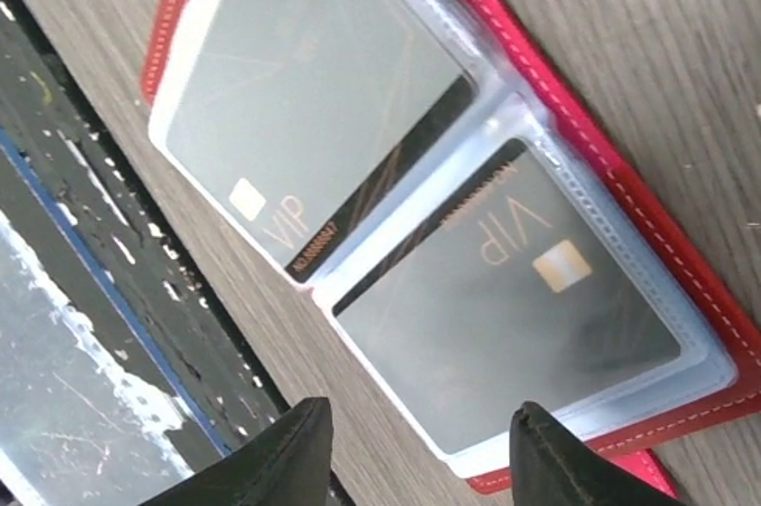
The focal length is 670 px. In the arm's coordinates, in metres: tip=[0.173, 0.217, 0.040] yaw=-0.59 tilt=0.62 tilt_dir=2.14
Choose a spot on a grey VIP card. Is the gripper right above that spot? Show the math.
Grey VIP card: at (499, 317)
Going straight down, the gripper lands at: (469, 357)
Offset right in the picture ≈ 0.007 m
Offset up in the picture ≈ 0.016 m
Picture right, in the arm's axes = (cos(yaw), sin(yaw)) = (cos(-0.59), sin(-0.59)) = (0.831, -0.556)
Picture up, in the arm's axes = (-sin(yaw), cos(yaw)) = (0.556, 0.831)
Move = offset right × picture right + offset up × picture up = 0.007 × (0.831, -0.556) + 0.016 × (0.556, 0.831) = (0.015, 0.009) m
Target = tip + move = (0.173, 0.217) + (0.015, 0.009) = (0.188, 0.226) m
Length of the move = √(0.015² + 0.009²) = 0.017 m
Lined up (within 0.02 m)? 0.017 < 0.02, so yes
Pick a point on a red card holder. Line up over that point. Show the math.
Red card holder: at (760, 387)
Going straight down, the gripper lands at: (469, 357)
Offset right in the picture ≈ 0.062 m
Offset up in the picture ≈ 0.016 m (measured parallel to the ground, though from here the point appears below the landing spot)
Picture right, in the arm's axes = (cos(yaw), sin(yaw)) = (cos(-0.59), sin(-0.59)) = (0.831, -0.556)
Picture up, in the arm's axes = (-sin(yaw), cos(yaw)) = (0.556, 0.831)
Move = offset right × picture right + offset up × picture up = 0.062 × (0.831, -0.556) + 0.016 × (0.556, 0.831) = (0.060, -0.021) m
Target = tip + move = (0.173, 0.217) + (0.060, -0.021) = (0.233, 0.196) m
Length of the move = √(0.060² + (-0.021)²) = 0.064 m
Lined up already (within 0.02 m)? 0.064 ≥ 0.02, so no
